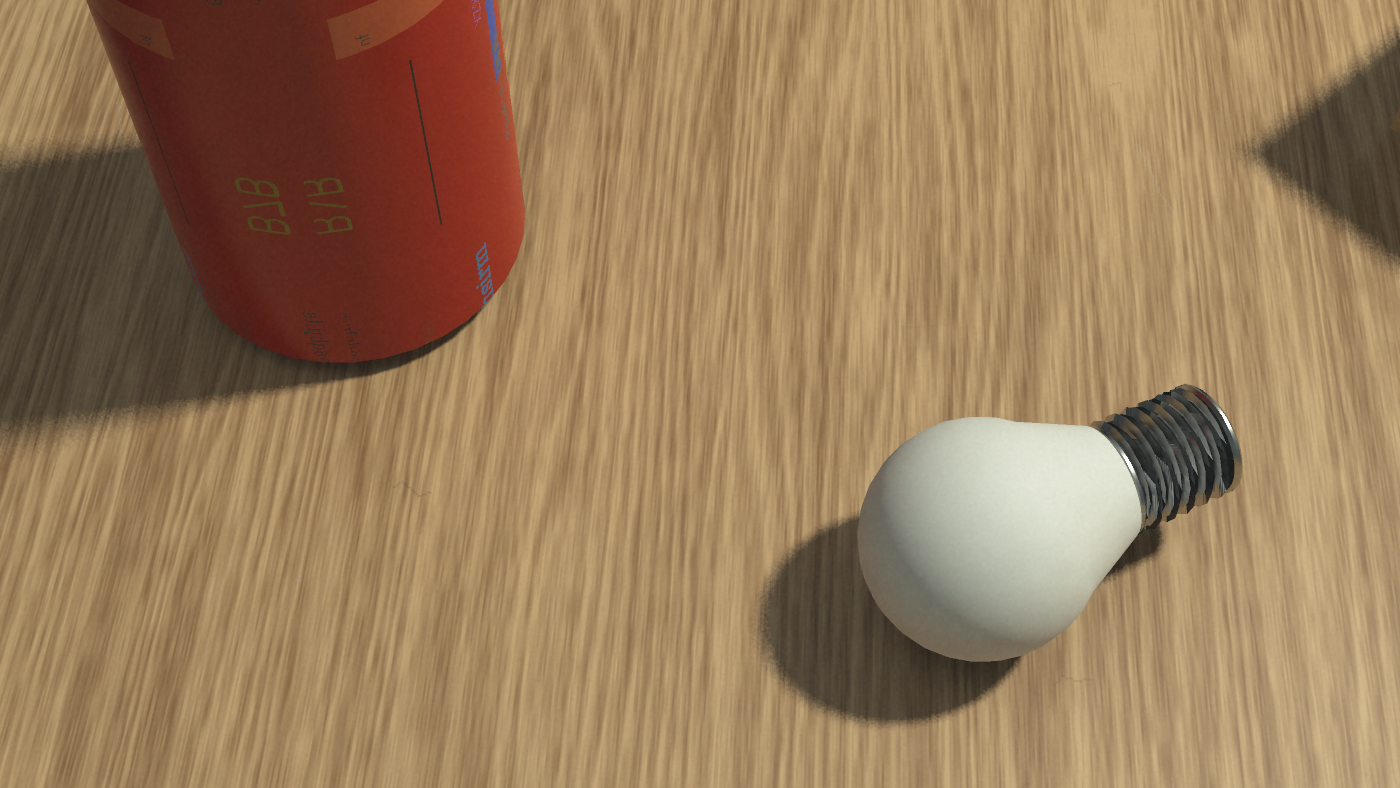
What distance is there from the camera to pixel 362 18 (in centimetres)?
35.4

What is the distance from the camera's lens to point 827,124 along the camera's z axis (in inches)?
19.18

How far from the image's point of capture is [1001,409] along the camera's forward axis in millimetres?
439

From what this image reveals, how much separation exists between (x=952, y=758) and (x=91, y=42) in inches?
11.66

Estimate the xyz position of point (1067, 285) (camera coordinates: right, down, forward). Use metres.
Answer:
(0.089, -0.026, 0.458)

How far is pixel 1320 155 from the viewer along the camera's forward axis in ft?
1.577

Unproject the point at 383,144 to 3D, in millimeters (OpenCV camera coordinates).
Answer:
(-64, -51, 383)

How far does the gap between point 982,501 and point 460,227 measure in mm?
134

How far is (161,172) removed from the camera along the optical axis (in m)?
0.404

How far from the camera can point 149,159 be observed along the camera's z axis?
40.8 centimetres

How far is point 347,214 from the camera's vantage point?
39.6 cm

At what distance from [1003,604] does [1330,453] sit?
110mm

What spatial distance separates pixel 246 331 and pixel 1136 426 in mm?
203

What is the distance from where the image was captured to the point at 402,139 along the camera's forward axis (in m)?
0.385

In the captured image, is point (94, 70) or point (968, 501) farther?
point (94, 70)

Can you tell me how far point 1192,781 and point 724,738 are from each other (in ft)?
0.318

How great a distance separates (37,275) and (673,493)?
0.551ft

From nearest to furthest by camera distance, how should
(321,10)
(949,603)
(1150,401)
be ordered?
(321,10), (949,603), (1150,401)

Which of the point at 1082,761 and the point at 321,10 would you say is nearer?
the point at 321,10

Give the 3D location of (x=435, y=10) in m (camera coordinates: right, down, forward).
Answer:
(-0.052, -0.075, 0.367)

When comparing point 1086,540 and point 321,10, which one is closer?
point 321,10

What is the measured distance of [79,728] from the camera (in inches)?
15.59

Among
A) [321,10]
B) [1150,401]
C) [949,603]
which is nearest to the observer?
[321,10]
